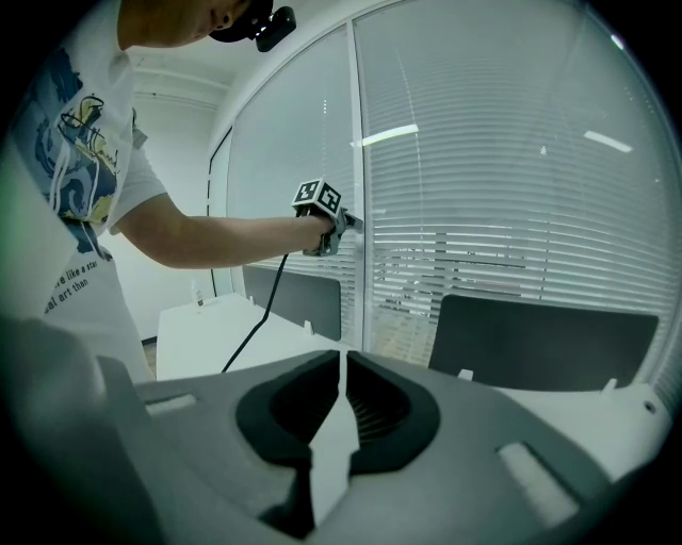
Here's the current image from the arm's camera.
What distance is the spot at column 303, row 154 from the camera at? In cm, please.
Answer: 57.6 centimetres
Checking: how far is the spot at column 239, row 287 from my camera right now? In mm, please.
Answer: 1075 millimetres
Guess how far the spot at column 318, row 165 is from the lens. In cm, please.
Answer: 54.4 centimetres
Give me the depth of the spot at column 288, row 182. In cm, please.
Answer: 64.5 centimetres
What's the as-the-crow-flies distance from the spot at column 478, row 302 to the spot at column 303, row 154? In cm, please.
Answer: 78.8 centimetres
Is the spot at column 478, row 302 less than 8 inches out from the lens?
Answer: no
